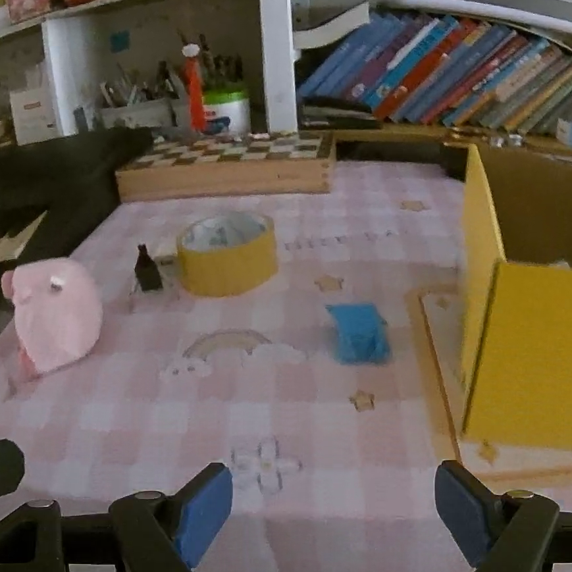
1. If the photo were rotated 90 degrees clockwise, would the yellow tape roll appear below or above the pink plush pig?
below
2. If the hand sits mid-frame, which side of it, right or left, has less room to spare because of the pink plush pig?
left
